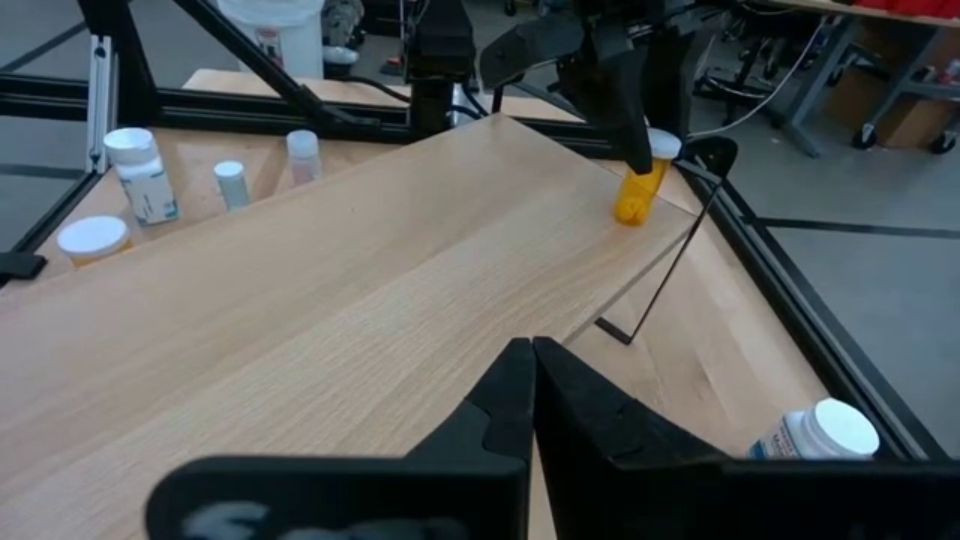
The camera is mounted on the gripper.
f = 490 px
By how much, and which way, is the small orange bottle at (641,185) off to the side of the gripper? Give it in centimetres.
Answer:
Right: 9.2 cm.
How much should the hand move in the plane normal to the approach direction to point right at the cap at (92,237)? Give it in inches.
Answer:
Left: 12.2 in, down: 1.9 in.
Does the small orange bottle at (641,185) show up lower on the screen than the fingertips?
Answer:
No.
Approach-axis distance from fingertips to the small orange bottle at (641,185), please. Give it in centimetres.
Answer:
21.7 cm.
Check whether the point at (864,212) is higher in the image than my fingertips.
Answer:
Yes.
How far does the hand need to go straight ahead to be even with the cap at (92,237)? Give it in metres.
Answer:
0.258 m.
